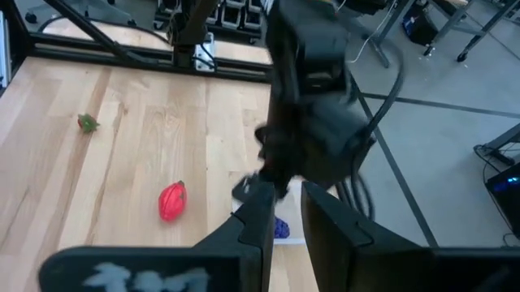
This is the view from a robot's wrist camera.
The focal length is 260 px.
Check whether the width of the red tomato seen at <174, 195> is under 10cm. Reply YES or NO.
YES
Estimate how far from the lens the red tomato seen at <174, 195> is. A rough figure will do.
Estimated at 47cm.
